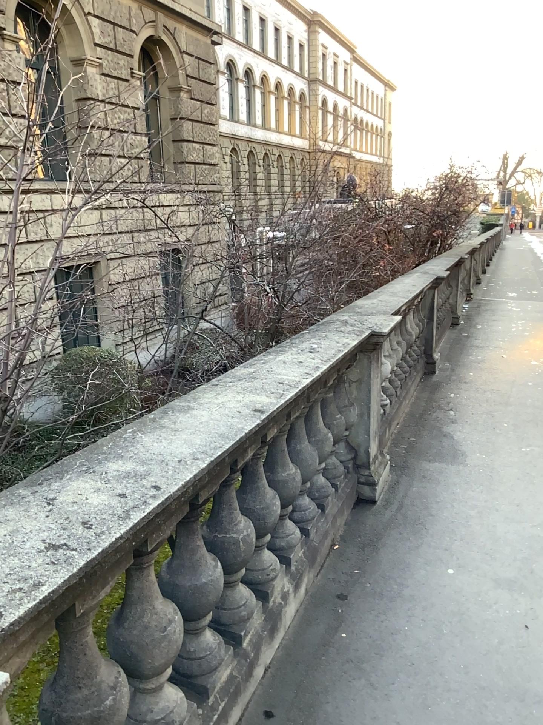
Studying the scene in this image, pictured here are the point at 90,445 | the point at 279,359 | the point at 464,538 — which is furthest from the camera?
the point at 464,538

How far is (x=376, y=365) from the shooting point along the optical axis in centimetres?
356

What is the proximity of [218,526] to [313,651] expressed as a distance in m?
0.76

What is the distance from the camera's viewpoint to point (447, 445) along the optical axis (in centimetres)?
438

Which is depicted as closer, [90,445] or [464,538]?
[90,445]

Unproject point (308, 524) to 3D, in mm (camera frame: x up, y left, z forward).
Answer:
(-795, -178, 2811)

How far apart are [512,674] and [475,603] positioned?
0.41m

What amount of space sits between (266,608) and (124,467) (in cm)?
118

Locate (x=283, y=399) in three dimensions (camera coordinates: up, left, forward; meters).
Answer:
(-0.15, -0.04, 1.97)

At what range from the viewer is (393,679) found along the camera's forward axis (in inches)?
85.0

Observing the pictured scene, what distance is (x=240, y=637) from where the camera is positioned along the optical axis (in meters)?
2.06

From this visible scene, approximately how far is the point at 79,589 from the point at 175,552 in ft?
1.98

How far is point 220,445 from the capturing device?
1569 mm

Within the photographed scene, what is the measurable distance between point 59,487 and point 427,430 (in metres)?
3.78

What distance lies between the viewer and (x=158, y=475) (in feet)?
4.42

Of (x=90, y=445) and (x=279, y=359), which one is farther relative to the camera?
(x=279, y=359)

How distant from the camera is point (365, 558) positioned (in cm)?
293

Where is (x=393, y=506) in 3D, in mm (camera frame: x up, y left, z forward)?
(-877, -707, 3447)

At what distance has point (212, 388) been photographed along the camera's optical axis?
2043 mm

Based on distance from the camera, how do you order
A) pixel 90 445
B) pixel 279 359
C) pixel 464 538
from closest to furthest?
1. pixel 90 445
2. pixel 279 359
3. pixel 464 538

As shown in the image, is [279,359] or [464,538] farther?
[464,538]

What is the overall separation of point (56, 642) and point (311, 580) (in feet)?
5.37

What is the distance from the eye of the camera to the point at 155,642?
5.13ft
